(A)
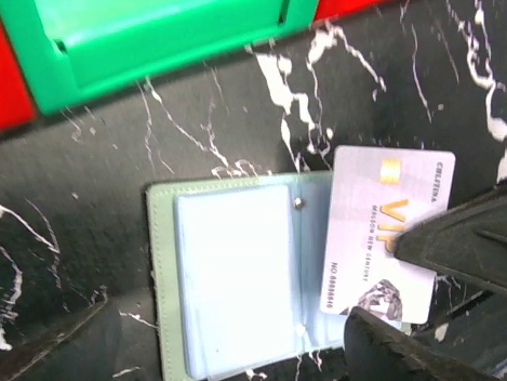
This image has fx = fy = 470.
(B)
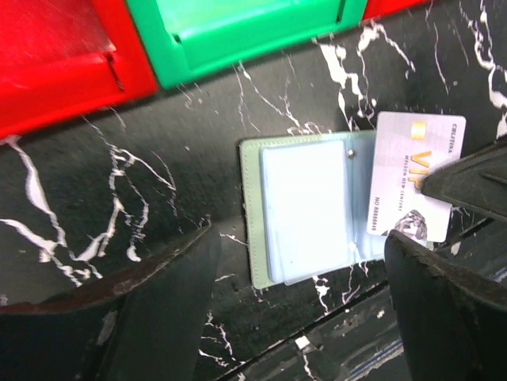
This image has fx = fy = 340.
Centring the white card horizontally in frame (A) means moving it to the left.
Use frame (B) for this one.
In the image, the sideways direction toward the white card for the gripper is right.
